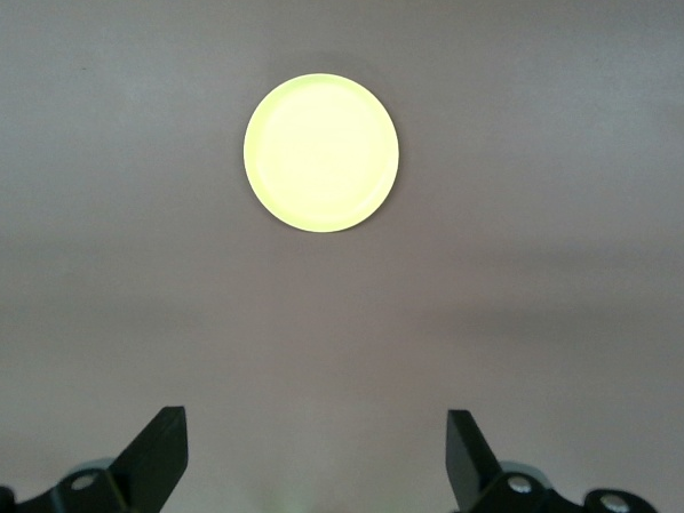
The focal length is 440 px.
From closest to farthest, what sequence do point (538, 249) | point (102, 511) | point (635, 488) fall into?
point (102, 511), point (538, 249), point (635, 488)

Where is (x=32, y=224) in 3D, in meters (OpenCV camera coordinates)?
(-0.405, -0.042, 0.582)

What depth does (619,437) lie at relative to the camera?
62.2cm

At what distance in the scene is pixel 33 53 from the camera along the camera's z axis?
20.96 inches

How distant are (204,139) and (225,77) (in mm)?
79

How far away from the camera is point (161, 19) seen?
20.40 inches

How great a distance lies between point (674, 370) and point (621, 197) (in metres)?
0.262

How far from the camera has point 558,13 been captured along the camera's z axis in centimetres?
49.9

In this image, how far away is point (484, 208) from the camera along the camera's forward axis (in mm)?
554

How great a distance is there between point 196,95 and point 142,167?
0.114 m

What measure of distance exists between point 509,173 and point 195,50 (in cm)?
40.6

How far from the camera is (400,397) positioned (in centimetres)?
62.1

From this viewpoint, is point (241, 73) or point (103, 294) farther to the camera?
point (103, 294)

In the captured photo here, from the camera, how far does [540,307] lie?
22.91 inches

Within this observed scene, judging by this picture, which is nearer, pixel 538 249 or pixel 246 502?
pixel 538 249

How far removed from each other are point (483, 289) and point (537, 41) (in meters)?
0.305

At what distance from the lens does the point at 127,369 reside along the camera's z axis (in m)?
0.628

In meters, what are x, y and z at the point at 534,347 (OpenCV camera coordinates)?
(0.263, 0.125, 0.596)

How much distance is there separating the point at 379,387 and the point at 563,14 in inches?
20.40

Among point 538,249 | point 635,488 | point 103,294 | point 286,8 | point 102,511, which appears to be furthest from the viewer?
point 635,488

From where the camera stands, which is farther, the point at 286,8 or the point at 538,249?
the point at 538,249

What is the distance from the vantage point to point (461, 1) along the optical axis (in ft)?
1.642

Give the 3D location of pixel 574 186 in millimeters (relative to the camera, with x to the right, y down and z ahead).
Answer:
(290, -87, 543)
